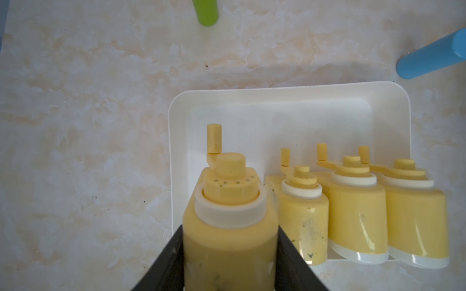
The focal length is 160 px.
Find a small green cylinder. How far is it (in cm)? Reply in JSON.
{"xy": [207, 12], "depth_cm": 20.4}
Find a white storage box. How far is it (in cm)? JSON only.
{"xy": [277, 98], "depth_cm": 21.1}
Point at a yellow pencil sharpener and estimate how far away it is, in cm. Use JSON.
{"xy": [228, 227], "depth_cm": 6.8}
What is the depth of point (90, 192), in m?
0.232
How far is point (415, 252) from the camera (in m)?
0.136
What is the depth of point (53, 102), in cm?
23.3
